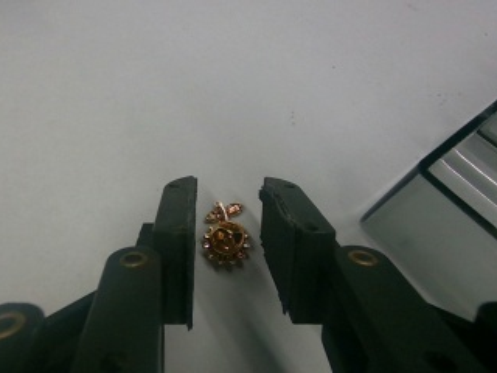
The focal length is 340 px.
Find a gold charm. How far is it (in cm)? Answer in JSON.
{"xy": [225, 244], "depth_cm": 10.7}
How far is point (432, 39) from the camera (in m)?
0.154
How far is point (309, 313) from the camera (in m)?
0.072
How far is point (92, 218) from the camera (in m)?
0.116
